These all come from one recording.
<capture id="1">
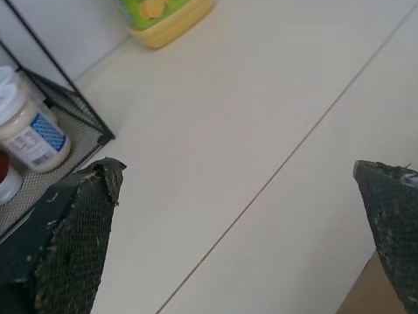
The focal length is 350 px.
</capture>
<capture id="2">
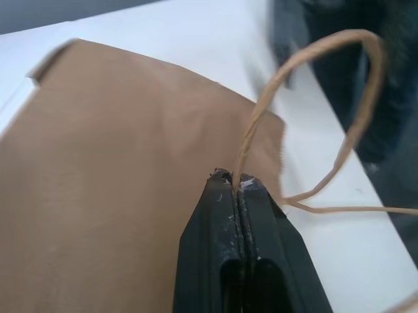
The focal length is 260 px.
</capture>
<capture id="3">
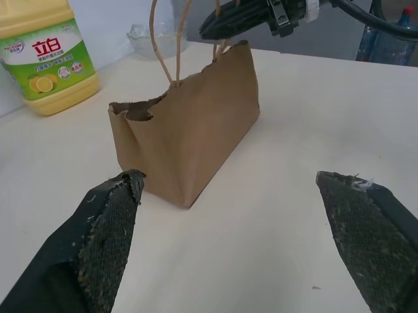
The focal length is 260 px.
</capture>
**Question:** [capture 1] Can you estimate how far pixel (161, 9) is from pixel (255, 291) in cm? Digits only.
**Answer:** 38.9

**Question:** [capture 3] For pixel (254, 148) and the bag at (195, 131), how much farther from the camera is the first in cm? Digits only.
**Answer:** 7.3

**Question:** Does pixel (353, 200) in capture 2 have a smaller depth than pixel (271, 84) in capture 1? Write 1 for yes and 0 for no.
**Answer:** 1

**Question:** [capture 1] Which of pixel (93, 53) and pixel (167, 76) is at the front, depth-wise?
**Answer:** pixel (167, 76)

